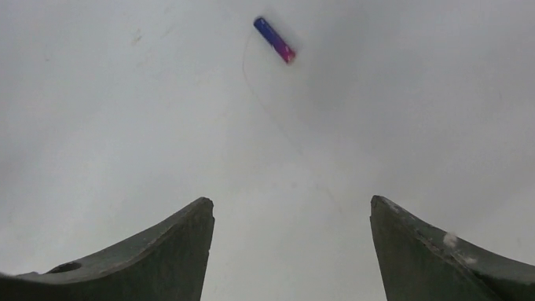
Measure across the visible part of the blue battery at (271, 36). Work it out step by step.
Physical size ≈ 4.6 cm
Edges: (255, 18), (293, 60)
Size in the image = √((293 - 255)² + (60 - 18)²) = 57 px
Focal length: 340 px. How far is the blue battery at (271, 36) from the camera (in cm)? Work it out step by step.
Depth = focal length × physical size / size in the image = 340 × 4.6 / 57 = 27.4 cm
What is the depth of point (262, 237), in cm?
26.6
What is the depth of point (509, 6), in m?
0.242
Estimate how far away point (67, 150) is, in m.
0.304
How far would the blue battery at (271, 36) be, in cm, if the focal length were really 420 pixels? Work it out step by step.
Depth = focal length × physical size / size in the image = 420 × 4.6 / 57 = 33.9 cm
